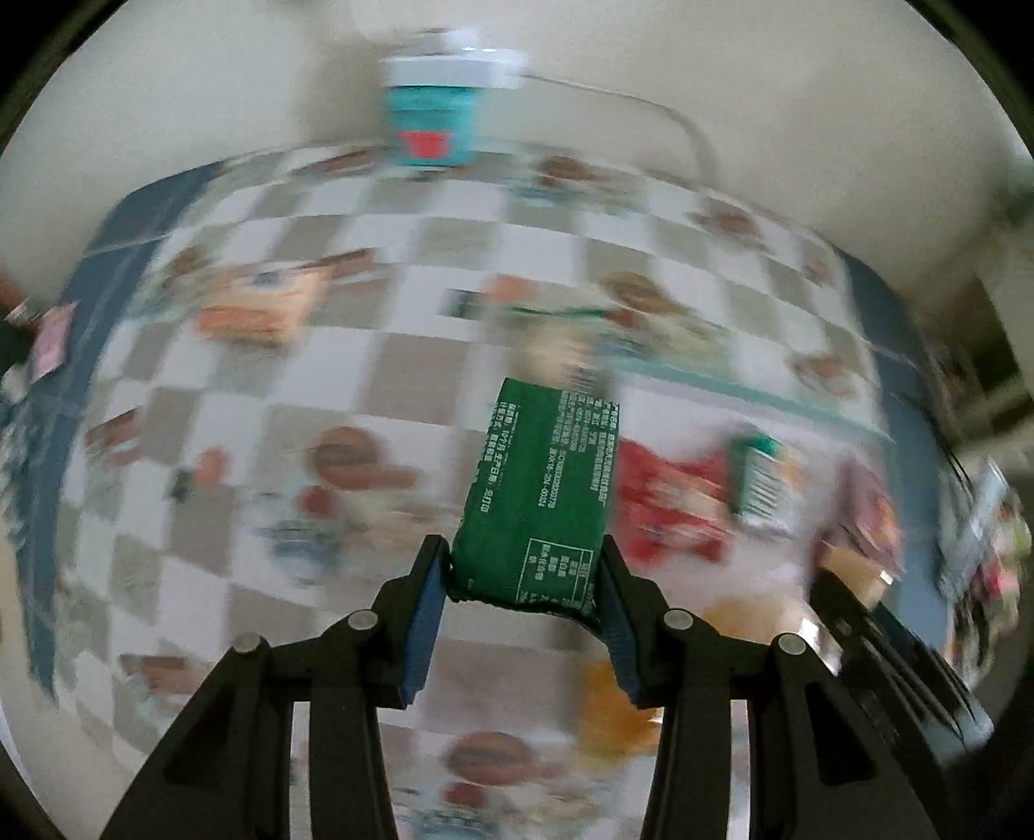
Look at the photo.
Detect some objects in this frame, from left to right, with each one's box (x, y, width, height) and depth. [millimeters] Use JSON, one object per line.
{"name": "teal container", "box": [386, 86, 95, 81], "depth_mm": 274}
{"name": "red candy wrapper", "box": [617, 439, 113, 126], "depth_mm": 203}

